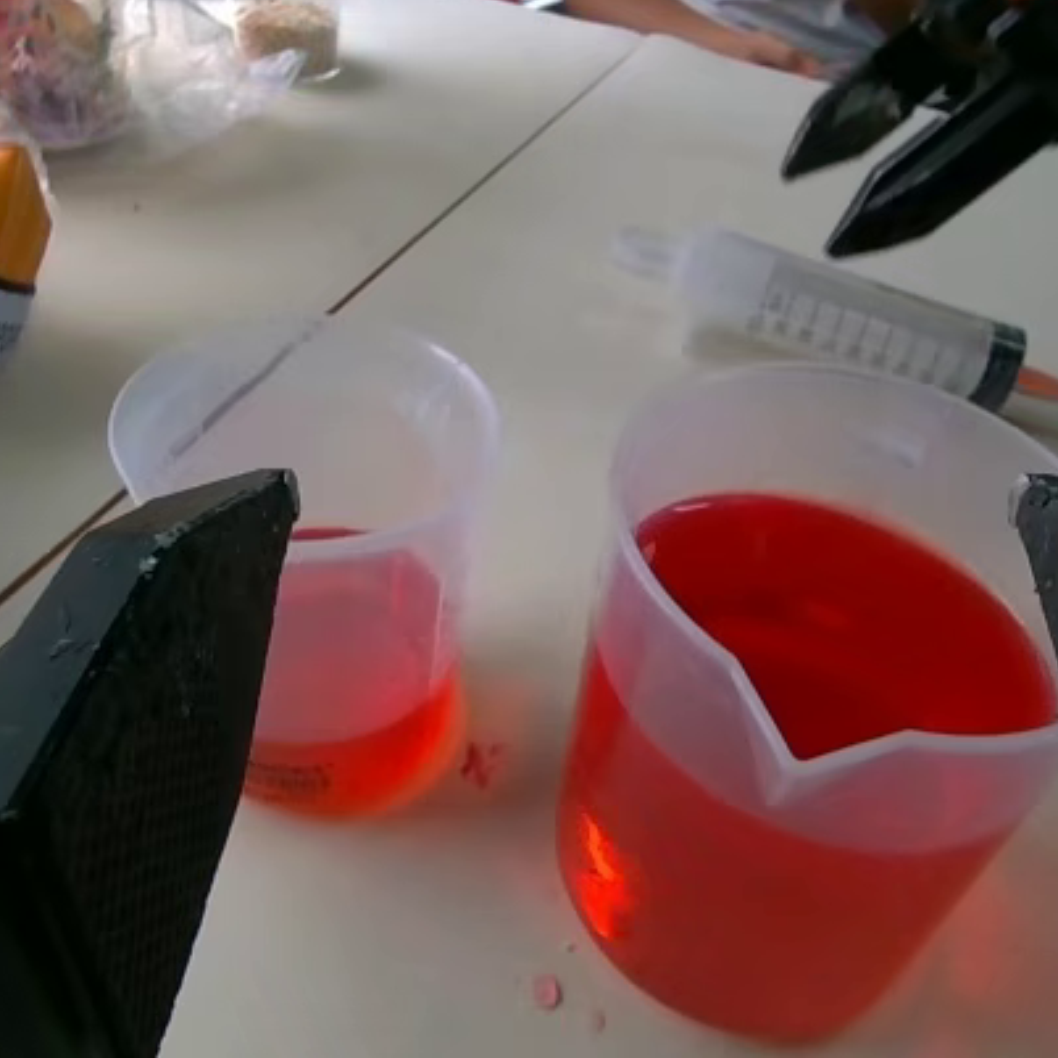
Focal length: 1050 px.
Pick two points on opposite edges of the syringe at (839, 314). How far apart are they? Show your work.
Physical span ≈ 17.2 cm
Endpoints: (617, 252), (1025, 366)
Span in the image = sqrt((1025 - 617)^2 + (366 - 252)^2) = 424 px
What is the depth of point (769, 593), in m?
0.227
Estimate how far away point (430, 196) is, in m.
0.473
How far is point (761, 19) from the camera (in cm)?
100.6
